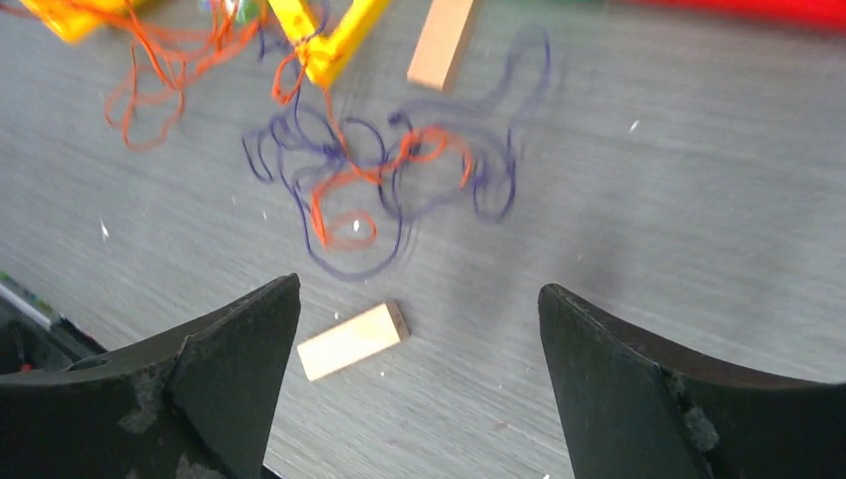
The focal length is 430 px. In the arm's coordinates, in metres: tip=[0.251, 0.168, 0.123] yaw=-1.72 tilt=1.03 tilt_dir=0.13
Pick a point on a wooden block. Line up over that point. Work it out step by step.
Wooden block: at (374, 329)
Spot straight below the gripper: (499, 285)
Offset right in the picture ≈ -0.075 m
Offset up in the picture ≈ -0.028 m
Picture right, in the arm's axes = (cos(yaw), sin(yaw)) = (cos(-1.72), sin(-1.72)) = (-0.149, -0.989)
Picture up, in the arm's axes = (-sin(yaw), cos(yaw)) = (0.989, -0.149)
Move = offset right × picture right + offset up × picture up = -0.075 × (-0.149, -0.989) + (-0.028) × (0.989, -0.149) = (-0.017, 0.078) m
Target = tip + move = (0.251, 0.168) + (-0.017, 0.078) = (0.234, 0.246) m
Distance to move = √((-0.017)² + 0.078²) = 0.080 m
Lined up before the move (within 0.02 m)? 0.080 ≥ 0.02, so no
